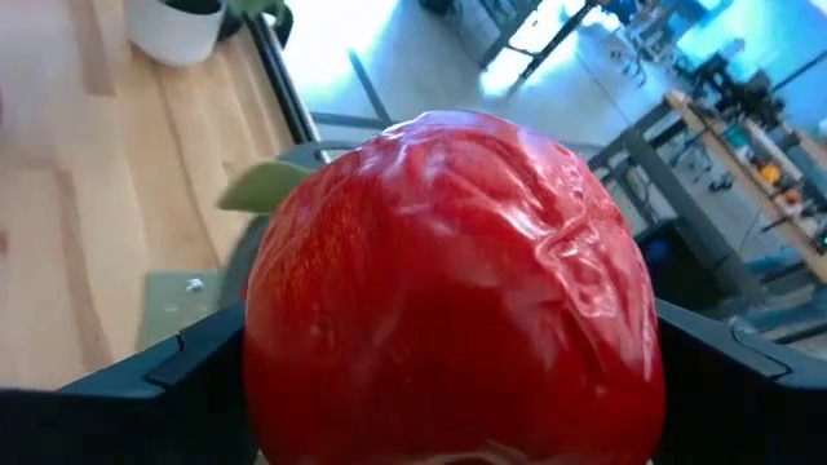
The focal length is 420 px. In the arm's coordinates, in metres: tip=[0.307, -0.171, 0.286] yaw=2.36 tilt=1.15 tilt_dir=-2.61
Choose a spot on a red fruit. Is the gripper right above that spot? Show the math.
Red fruit: at (452, 333)
Going straight down, the gripper lands at: (451, 302)
Gap right in the picture ≈ -0.023 m
Gap up in the picture ≈ -0.029 m
Picture right, in the arm's axes = (cos(yaw), sin(yaw)) = (cos(2.36), sin(2.36)) = (-0.710, 0.704)
Picture up, in the arm's axes = (-sin(yaw), cos(yaw)) = (-0.704, -0.710)
Move = gap right · picture right + gap up · picture up = -0.023 · (-0.710, 0.704) + (-0.029) · (-0.704, -0.710) = (0.037, 0.004) m
New position = tip + move = (0.307, -0.171) + (0.037, 0.004) = (0.344, -0.167) m
Length of the move = √(0.037² + 0.004²) = 0.037 m
Lined up (within 0.02 m)? 0.037 ≥ 0.02, so no
